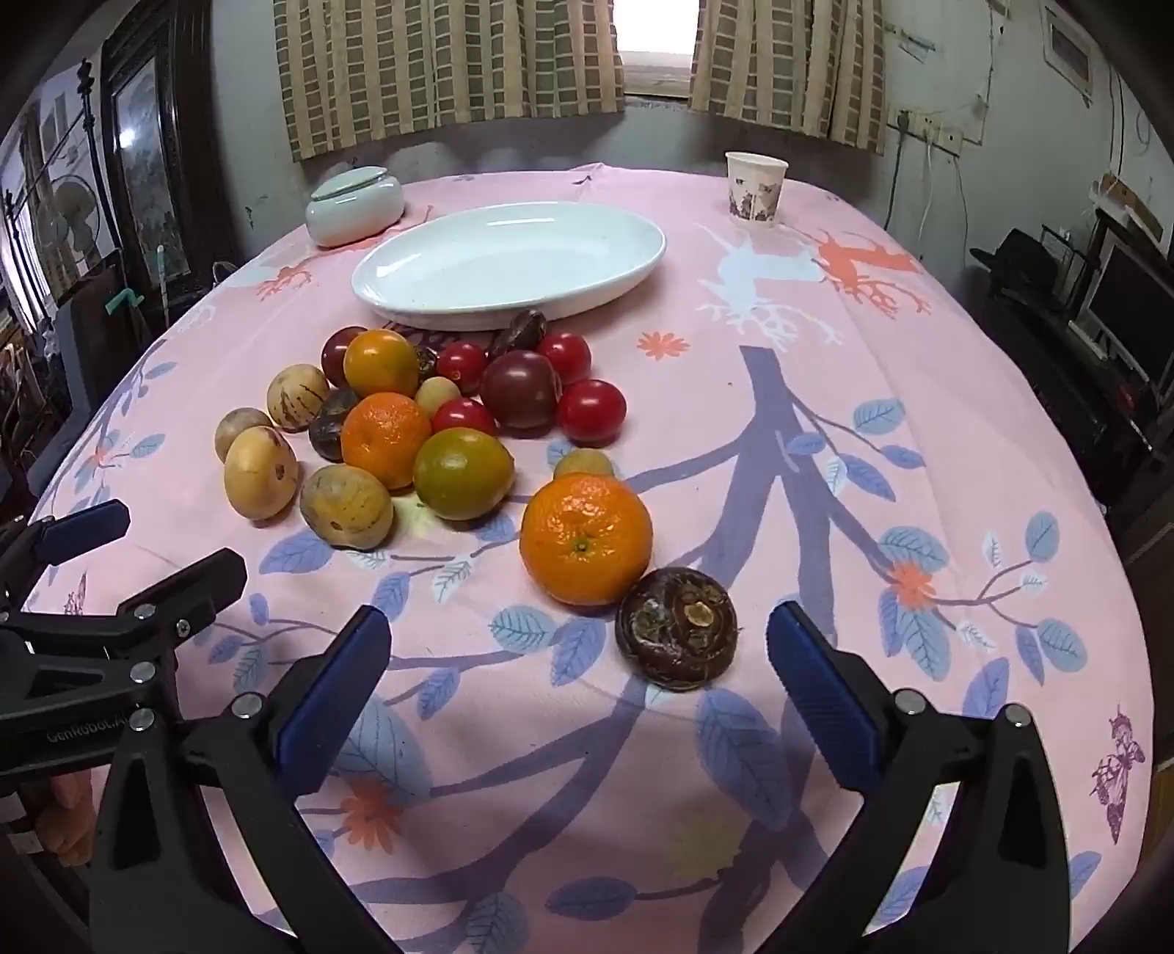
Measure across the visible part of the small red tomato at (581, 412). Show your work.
Real span ≈ 3.2 cm
Endpoints: (557, 412), (625, 412)
Apparent span = 625 - 557 = 68 px
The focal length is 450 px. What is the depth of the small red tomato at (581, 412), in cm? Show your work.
Distance from the camera = focal length × real span / apparent span = 450 × 3.2 / 68 = 21.2 cm
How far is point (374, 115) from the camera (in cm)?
79.6
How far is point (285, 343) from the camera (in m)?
0.308
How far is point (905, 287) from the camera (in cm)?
32.4
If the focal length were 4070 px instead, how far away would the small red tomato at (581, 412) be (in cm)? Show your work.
Distance from the camera = focal length × real span / apparent span = 4070 × 3.2 / 68 = 191.5 cm
